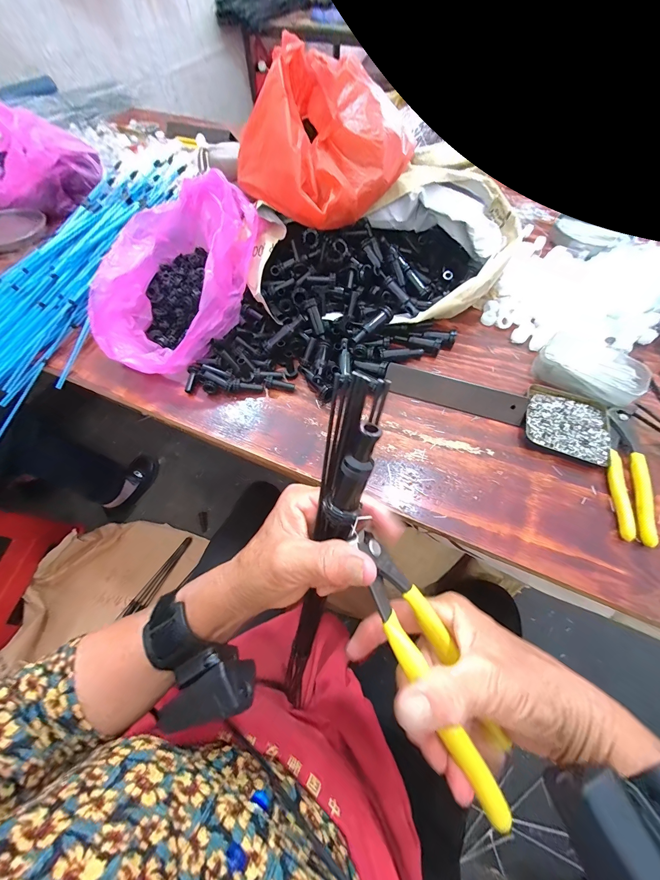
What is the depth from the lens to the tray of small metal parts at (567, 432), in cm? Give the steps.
Edge pixels: (524, 414), (612, 440)
True size parallel to the image plane ≈ 11.4 cm
Apparent size = √((612 - 524)² + (440 - 414)²) = 92 px
Focal length ≈ 310 px
Depth = focal length · true size / apparent size = 310 · 11.4 / 92 = 38.4 cm
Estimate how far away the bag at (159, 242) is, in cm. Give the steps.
Edge pixels: (102, 352), (252, 204)
True size parallel to the image plane ≈ 29.2 cm
Apparent size = √((252 - 102)² + (352 - 204)²) = 211 px
Depth = focal length · true size / apparent size = 310 · 29.2 / 211 = 42.9 cm
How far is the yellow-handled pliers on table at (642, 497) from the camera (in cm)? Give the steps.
Edge pixels: (617, 409), (643, 545)
True size parallel to the image plane ≈ 15.7 cm
Apparent size = √((643 - 617)² + (545 - 409)²) = 138 px
Depth = focal length · true size / apparent size = 310 · 15.7 / 138 = 35.3 cm
